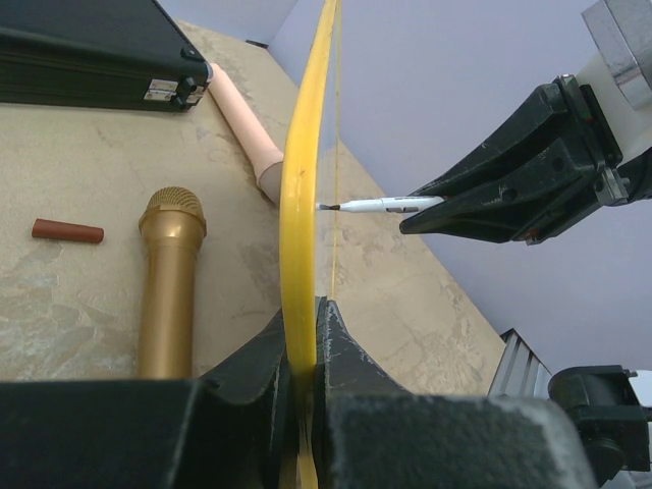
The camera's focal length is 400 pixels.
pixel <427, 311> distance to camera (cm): 54.5
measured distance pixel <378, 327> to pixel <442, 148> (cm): 37.0
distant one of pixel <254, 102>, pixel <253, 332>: pixel <254, 102>
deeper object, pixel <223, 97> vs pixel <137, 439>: pixel <223, 97>
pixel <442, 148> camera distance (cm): 67.4
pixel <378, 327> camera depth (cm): 44.8
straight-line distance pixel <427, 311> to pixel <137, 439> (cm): 53.1
